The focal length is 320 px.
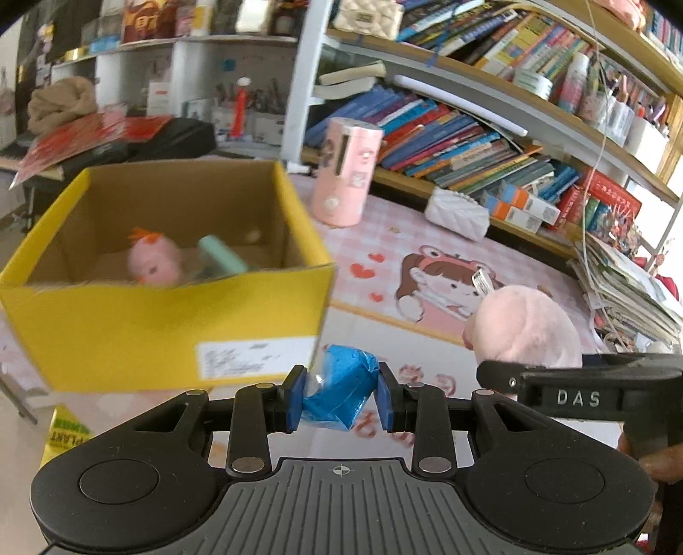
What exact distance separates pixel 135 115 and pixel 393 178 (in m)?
0.810

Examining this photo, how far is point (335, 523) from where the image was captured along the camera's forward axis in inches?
1.75

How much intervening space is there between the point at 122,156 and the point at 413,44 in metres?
0.636

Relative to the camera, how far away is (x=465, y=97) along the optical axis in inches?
23.25

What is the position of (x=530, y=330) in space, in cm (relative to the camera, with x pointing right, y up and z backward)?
(12.3, -2.4, -18.2)

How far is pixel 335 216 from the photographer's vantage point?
0.483 m

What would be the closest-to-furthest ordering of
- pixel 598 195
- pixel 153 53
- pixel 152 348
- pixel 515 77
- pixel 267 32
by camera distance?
pixel 152 348 < pixel 515 77 < pixel 267 32 < pixel 598 195 < pixel 153 53

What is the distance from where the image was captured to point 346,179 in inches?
17.47

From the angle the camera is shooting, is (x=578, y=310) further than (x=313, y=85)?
No

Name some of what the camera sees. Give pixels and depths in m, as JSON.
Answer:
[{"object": "small blue wrapped packet", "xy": [340, 391], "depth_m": 0.121}, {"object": "yellow cardboard box", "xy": [179, 337], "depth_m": 0.189}]

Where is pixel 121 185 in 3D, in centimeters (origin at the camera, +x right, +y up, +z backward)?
(-25.0, 12.3, -28.1)

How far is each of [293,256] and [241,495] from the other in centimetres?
22.9

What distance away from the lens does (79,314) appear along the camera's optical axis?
0.147 m

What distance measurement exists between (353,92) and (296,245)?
49.6 cm

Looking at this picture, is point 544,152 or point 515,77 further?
point 544,152

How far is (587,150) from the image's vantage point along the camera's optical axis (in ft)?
2.023

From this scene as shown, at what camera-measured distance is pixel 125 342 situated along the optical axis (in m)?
0.175

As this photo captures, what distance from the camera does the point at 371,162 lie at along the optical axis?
17.50 inches
